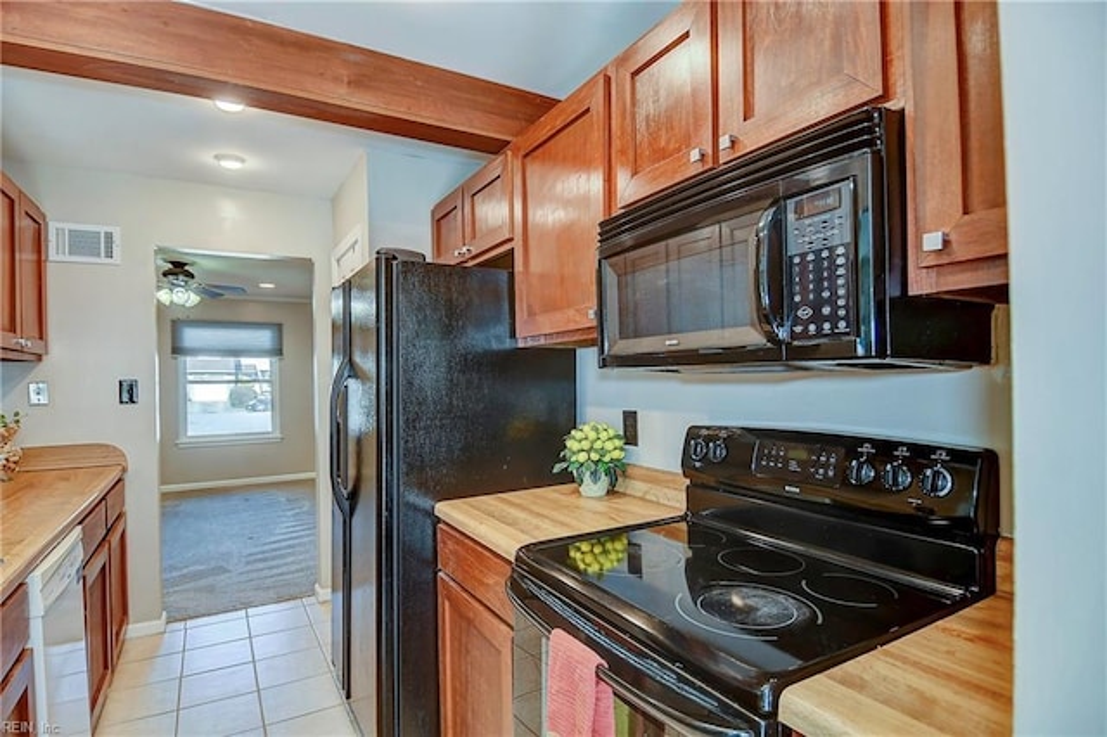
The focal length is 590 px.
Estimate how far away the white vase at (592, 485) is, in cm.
189.1
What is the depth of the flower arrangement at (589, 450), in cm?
188.6
